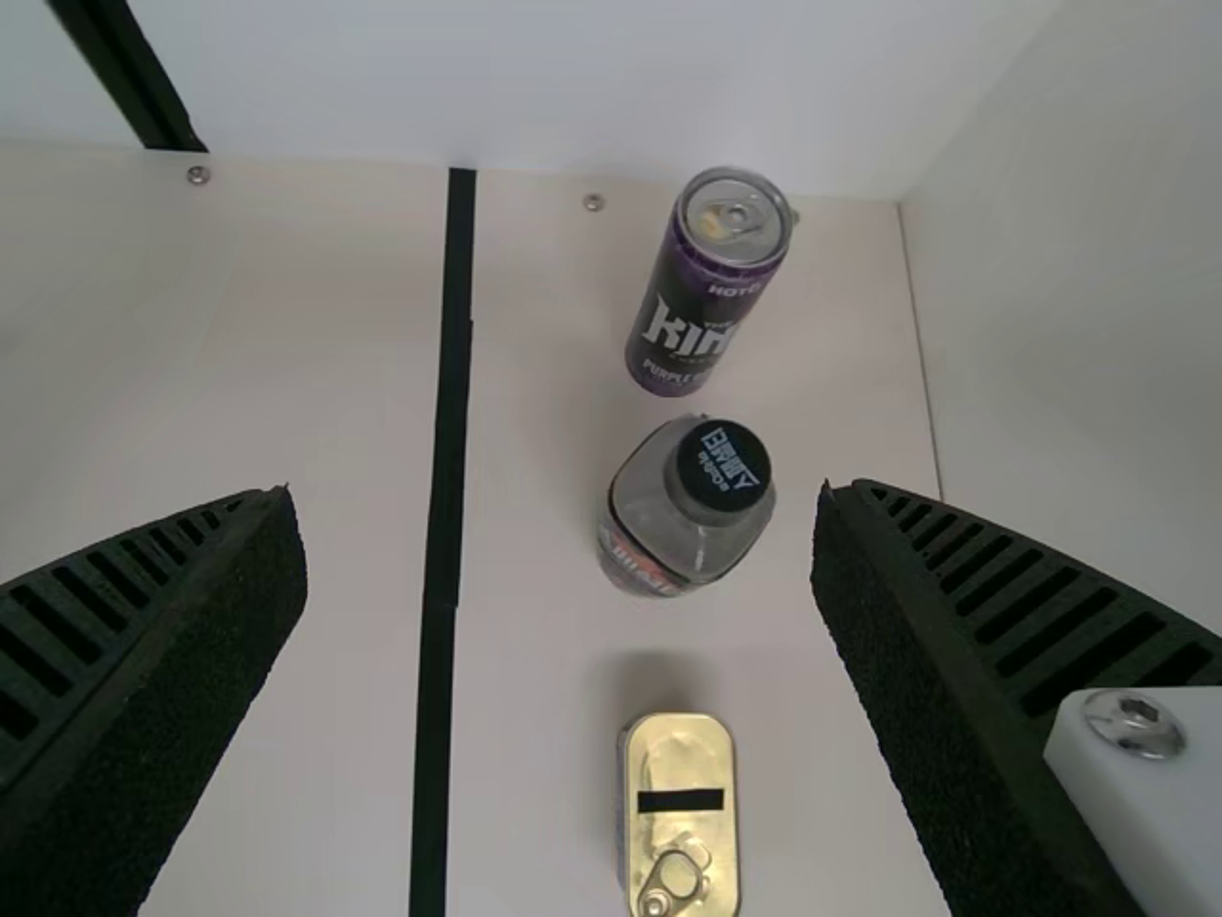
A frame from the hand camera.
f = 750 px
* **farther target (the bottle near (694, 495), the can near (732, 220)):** the can
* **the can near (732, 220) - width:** 50 millimeters
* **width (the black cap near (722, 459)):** 36 millimeters
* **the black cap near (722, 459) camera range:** 291 millimeters
